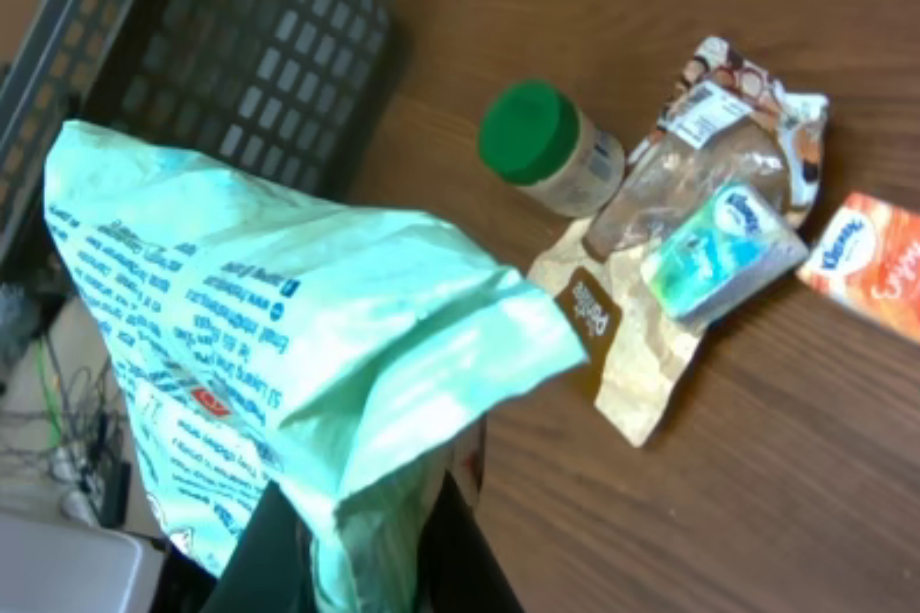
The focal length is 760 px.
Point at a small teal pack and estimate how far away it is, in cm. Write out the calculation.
Pixel: (723, 252)
Endpoints: (665, 314), (774, 212)
Span in the image = √((774 − 665)² + (314 − 212)²) = 149 px
True span ≈ 7.5 cm
Distance from the camera = focal length × true span / span in the image = 760 × 7.5 / 149 = 38.3 cm
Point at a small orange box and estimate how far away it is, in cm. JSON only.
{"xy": [911, 269], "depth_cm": 35.1}
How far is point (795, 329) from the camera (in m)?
0.403
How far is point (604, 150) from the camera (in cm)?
49.3
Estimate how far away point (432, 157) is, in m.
0.672
